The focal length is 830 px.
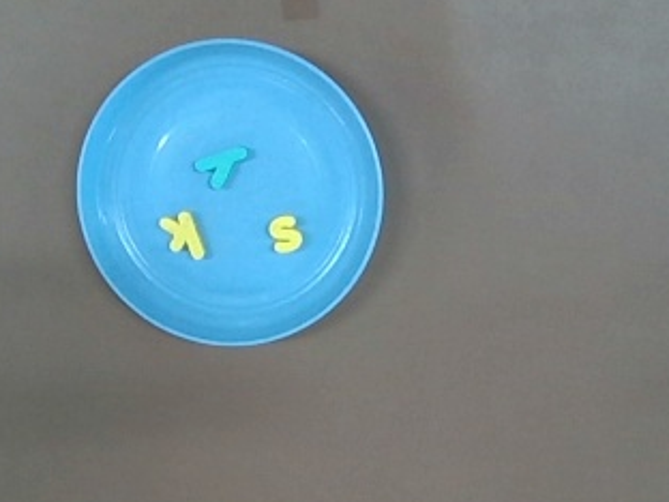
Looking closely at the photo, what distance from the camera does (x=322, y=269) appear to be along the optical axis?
0.560 meters

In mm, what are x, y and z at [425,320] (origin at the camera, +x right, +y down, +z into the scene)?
(63, 48, 574)

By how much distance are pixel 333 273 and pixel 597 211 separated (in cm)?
18.3

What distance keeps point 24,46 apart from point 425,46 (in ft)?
0.866

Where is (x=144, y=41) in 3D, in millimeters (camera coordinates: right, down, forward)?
(-125, -137, 547)

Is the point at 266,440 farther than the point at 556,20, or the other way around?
the point at 266,440

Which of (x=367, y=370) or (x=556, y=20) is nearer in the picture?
(x=556, y=20)

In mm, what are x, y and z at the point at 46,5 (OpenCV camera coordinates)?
(-189, -160, 544)

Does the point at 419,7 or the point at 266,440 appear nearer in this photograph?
the point at 419,7

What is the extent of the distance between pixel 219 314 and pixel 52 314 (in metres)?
0.119

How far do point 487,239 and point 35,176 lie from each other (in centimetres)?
30.9

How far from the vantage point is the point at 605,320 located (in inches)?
22.56

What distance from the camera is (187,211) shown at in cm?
55.8

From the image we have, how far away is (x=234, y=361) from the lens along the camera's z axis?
0.579 meters

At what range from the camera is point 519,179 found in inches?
22.02

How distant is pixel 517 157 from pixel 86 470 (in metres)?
0.374

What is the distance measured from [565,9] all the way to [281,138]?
20.2cm

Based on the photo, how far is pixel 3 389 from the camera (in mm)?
583

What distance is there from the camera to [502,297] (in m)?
0.571

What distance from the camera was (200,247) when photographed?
1.825 ft

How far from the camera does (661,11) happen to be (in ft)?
1.780
